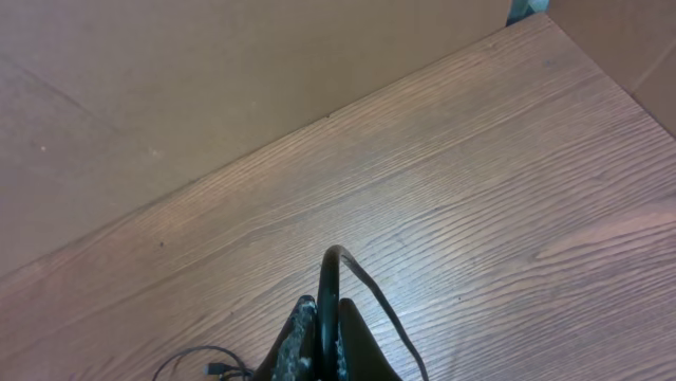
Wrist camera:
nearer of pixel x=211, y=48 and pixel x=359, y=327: pixel x=359, y=327
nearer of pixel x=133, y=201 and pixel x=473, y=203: pixel x=473, y=203
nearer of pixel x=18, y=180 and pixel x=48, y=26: pixel x=48, y=26
